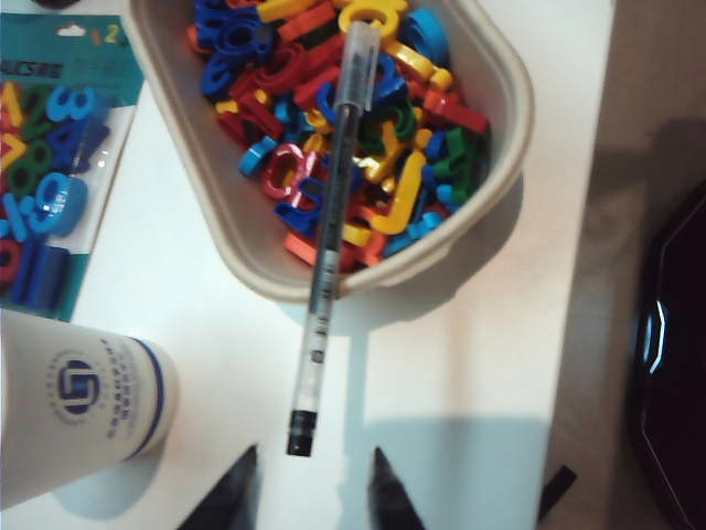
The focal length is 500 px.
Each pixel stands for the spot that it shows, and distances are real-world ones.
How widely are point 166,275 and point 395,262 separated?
0.14 metres

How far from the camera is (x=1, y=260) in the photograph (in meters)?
0.26

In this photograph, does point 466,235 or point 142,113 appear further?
point 142,113

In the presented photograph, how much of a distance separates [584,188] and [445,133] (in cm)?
5.5

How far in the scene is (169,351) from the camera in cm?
22.9

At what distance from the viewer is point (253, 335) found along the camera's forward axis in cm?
21.6

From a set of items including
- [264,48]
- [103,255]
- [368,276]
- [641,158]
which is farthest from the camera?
[641,158]

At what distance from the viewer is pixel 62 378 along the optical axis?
0.16 meters

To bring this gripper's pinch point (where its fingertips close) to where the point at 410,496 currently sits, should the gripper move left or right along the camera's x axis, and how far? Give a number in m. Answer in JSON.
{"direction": "right", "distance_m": 0.027}

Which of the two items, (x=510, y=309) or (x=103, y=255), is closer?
(x=510, y=309)

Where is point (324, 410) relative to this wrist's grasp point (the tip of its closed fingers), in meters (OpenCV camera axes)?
(-0.006, 0.019, 0.105)

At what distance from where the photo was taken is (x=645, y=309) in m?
0.82

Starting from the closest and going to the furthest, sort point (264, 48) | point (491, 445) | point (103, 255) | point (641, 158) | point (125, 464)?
1. point (491, 445)
2. point (264, 48)
3. point (125, 464)
4. point (103, 255)
5. point (641, 158)

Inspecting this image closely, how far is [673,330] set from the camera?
0.76 meters

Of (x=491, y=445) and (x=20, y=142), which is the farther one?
(x=20, y=142)

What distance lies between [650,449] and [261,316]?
0.72m

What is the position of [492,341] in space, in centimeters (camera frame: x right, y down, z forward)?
(4.8, 2.8, 18.4)

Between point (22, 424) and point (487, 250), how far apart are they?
16.2cm

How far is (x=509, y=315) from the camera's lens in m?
0.18

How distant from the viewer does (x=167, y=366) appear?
221 millimetres

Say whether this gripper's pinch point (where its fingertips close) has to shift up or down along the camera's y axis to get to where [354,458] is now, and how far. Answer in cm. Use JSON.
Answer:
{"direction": "down", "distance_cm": 3.6}

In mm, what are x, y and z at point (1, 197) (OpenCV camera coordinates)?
(-192, -37, 267)

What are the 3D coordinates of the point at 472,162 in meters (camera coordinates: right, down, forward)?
(0.039, -0.037, 0.179)

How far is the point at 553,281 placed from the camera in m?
0.18

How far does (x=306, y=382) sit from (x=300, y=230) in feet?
0.20

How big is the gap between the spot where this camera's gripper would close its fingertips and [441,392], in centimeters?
10.0

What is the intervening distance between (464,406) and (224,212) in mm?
112
